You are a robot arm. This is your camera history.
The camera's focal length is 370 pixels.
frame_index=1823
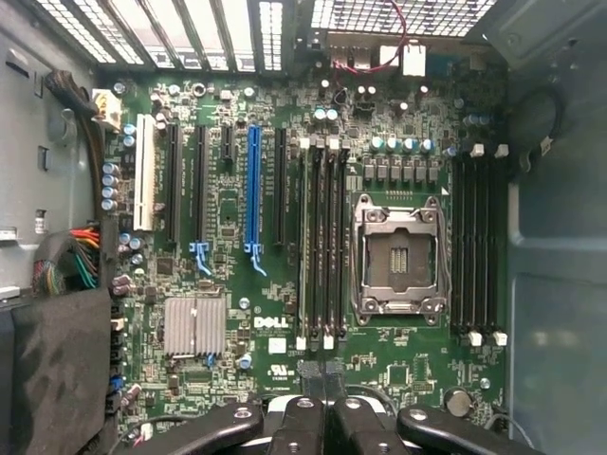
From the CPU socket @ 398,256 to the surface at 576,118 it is 14.9 cm.
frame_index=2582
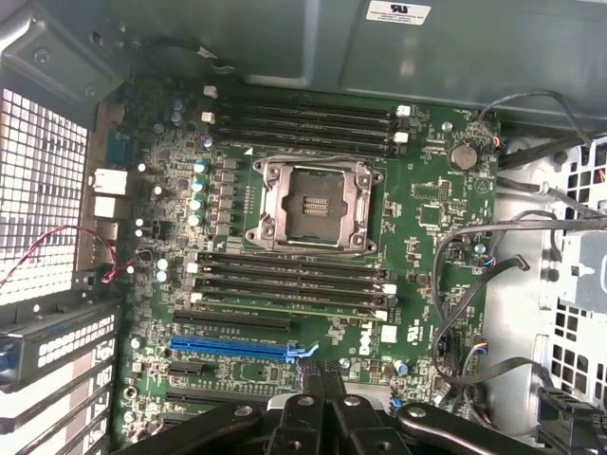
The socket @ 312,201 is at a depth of 29.4 cm.
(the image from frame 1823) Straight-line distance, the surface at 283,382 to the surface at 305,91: 23.2 cm.
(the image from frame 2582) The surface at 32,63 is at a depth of 18.6 cm.
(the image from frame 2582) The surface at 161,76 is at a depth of 29.3 cm.
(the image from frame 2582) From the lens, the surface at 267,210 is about 29.2 cm away.
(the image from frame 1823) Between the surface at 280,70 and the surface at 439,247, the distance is 18.7 cm.
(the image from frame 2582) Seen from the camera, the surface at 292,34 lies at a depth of 22.5 cm.
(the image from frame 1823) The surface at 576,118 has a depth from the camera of 24.1 cm.
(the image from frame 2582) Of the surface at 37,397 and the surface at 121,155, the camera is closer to the surface at 37,397.
